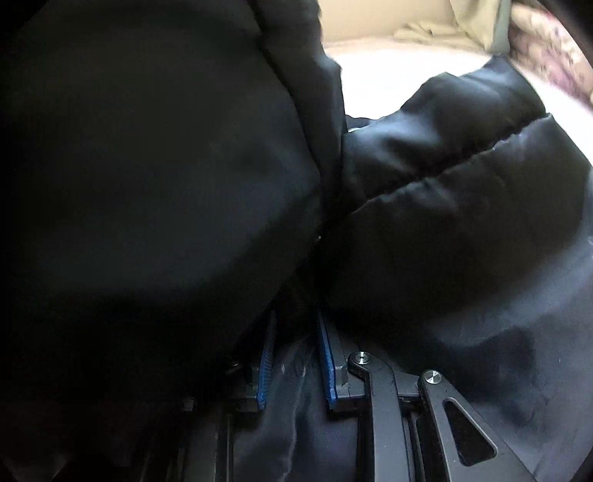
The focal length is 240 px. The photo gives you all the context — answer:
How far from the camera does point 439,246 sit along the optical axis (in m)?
0.074

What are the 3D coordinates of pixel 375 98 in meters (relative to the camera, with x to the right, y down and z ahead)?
(0.101, -0.184, 0.256)

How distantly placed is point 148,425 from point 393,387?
0.255 feet

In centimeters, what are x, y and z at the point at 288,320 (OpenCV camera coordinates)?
(-0.4, 3.5, 10.3)

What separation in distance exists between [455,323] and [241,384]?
0.079 m

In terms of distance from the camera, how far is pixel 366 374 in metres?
0.068

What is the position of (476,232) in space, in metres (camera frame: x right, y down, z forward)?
(0.062, -0.004, 0.065)

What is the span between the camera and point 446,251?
0.239 ft

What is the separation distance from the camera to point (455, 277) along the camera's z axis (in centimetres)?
7.2

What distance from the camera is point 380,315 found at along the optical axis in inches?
3.55

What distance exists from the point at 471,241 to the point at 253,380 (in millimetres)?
89

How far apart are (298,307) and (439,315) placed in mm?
60

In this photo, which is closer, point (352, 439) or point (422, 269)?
point (352, 439)

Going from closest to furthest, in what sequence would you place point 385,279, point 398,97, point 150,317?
point 150,317 → point 385,279 → point 398,97

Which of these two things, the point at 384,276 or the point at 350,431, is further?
the point at 384,276

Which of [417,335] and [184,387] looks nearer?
[184,387]

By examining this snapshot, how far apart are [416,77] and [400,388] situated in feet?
1.266

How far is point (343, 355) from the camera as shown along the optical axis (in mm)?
80

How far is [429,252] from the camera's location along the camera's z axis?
77mm

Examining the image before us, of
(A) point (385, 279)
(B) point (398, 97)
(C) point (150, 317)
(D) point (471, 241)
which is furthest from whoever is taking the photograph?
(B) point (398, 97)

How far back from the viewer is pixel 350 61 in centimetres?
37.4

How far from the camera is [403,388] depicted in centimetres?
6.2
